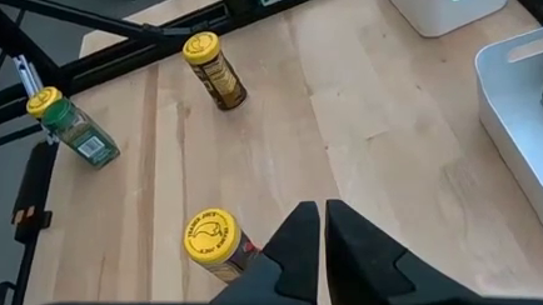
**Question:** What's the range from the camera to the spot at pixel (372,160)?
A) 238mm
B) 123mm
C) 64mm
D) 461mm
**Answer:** D)

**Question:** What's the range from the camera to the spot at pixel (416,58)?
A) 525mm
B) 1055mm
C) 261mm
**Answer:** A)

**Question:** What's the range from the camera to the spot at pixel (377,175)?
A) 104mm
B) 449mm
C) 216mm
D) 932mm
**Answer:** B)

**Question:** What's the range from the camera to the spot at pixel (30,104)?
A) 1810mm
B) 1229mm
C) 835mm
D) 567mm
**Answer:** D)

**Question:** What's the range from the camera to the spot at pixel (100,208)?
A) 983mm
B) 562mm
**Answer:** B)

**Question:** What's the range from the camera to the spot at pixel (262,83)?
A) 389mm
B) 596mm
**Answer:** B)

